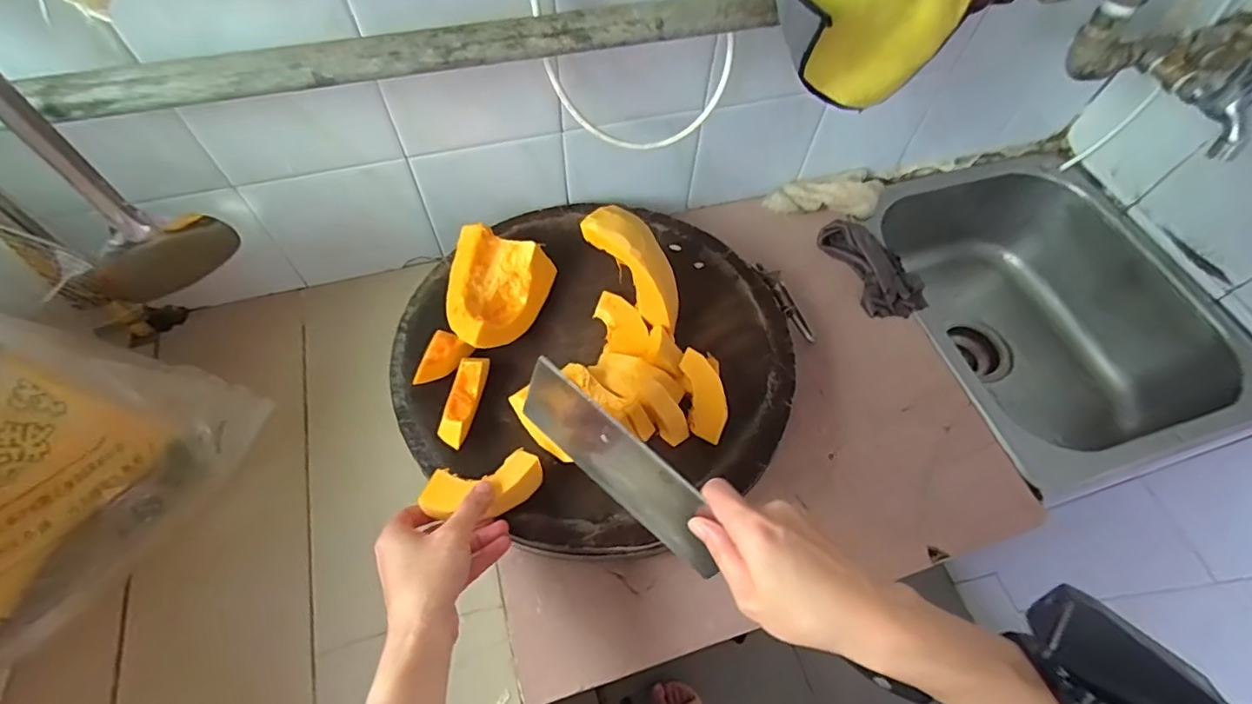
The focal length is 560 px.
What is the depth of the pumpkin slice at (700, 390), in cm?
48.8
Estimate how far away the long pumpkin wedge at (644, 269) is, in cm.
49.3
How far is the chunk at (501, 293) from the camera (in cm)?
52.8
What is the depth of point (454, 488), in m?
0.43
